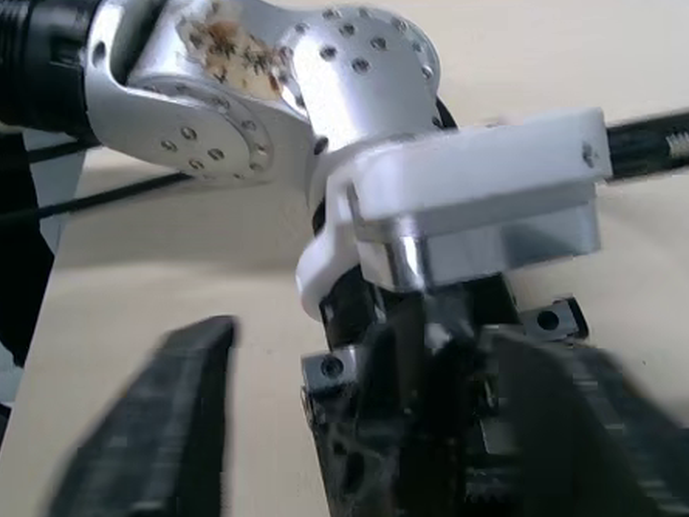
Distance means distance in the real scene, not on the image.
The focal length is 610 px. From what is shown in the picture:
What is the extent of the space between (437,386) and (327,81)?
12.6 centimetres

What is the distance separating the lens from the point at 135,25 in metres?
0.198

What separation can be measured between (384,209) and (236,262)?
0.158 meters

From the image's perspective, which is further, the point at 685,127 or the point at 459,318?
the point at 685,127

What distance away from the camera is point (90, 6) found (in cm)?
19.6

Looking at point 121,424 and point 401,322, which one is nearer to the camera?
point 121,424

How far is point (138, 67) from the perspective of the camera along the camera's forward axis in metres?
0.196

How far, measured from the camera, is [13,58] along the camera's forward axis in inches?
7.75

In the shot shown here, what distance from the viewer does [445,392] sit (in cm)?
8.1

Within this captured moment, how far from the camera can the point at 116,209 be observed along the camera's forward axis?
272mm

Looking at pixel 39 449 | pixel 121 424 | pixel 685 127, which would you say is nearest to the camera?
pixel 121 424

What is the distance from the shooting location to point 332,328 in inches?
6.54

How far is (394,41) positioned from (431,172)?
0.112 meters

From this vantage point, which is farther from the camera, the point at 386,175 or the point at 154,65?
the point at 154,65

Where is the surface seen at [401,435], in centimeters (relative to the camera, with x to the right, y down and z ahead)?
(0.8, 2.5, 8.5)

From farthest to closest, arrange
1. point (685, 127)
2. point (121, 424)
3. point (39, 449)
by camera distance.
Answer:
point (39, 449), point (685, 127), point (121, 424)

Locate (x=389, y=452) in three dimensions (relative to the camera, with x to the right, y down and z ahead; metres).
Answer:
(0.007, 0.029, 0.089)

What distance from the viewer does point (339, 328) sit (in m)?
0.162

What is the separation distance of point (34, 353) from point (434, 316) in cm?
18.4

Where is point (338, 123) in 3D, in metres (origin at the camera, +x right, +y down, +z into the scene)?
(-0.001, -0.039, 0.178)

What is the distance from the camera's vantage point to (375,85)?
0.181 metres

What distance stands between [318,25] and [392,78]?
0.032 metres
